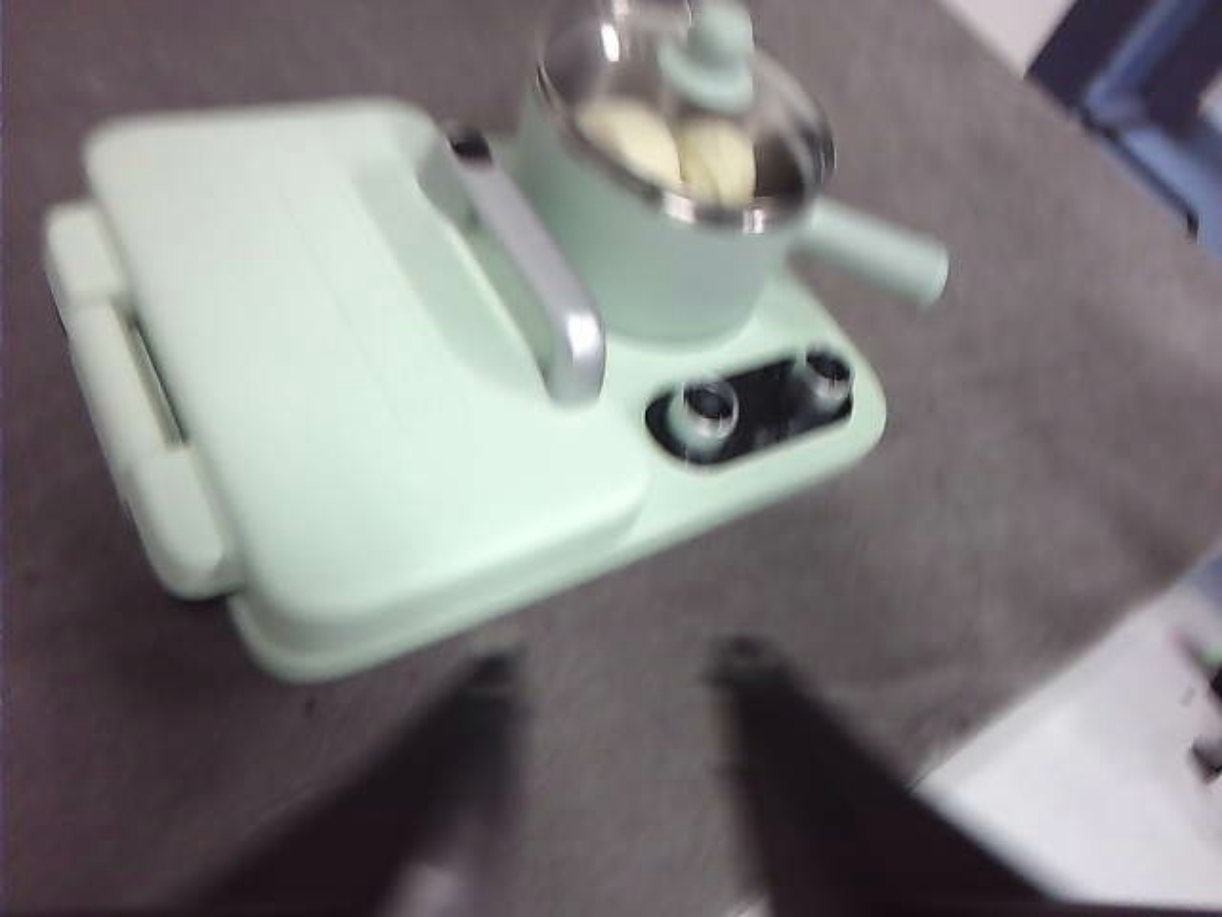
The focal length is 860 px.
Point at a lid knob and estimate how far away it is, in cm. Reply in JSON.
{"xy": [707, 67], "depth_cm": 39.5}
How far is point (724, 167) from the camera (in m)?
0.429
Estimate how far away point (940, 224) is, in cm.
72.3
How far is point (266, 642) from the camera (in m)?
0.315
